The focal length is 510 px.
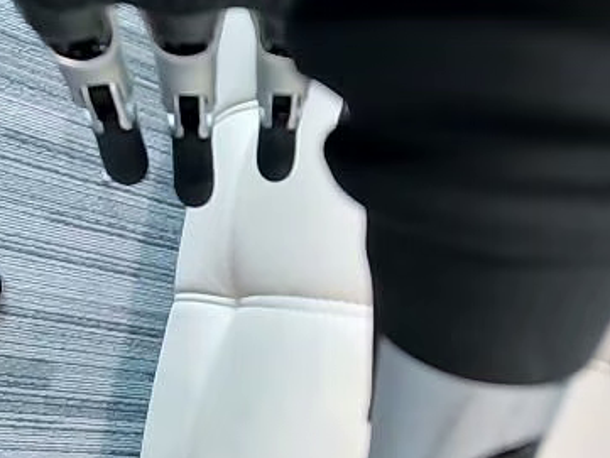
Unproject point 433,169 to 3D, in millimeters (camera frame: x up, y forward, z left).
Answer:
(6, 60, -14)

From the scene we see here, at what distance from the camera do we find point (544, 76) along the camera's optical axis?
5.4 cm

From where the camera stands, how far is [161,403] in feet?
1.54

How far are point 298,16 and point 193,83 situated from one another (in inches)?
3.49

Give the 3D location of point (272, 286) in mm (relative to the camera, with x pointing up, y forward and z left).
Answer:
(-39, 348, 22)

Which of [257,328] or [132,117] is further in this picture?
[257,328]

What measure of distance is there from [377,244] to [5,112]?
616 mm

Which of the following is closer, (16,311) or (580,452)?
(580,452)

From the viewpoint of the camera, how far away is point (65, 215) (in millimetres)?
580

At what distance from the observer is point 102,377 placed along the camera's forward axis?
57.7cm

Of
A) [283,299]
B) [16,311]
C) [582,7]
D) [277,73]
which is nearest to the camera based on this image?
[582,7]

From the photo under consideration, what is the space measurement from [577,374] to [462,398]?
15 millimetres

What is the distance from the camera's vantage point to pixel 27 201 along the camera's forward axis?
560 mm

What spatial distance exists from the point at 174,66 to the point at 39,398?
53.4cm

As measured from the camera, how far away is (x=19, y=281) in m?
0.54

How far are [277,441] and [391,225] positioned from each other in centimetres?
27.7

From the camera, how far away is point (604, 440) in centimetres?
36.9

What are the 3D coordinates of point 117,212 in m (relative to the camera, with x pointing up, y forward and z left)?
(0.022, 0.613, 0.231)

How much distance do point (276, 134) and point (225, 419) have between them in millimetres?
249

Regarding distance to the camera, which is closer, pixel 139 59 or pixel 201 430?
pixel 201 430

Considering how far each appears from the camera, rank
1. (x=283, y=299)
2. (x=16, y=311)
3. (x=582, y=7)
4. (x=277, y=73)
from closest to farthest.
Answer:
(x=582, y=7), (x=277, y=73), (x=283, y=299), (x=16, y=311)

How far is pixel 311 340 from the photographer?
0.31 meters

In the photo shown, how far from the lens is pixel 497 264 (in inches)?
2.35
